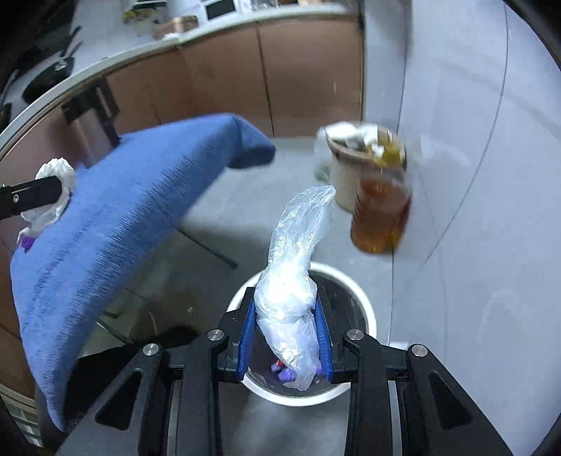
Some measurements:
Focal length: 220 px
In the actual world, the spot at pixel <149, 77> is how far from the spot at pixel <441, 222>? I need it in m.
Around 1.186 m, point to point.

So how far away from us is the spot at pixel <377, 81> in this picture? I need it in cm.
That's 56.6 cm.

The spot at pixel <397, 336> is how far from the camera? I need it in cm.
Looks like 43.6 cm.

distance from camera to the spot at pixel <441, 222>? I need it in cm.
The depth is 31.7 cm.

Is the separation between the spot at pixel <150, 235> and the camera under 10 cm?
no

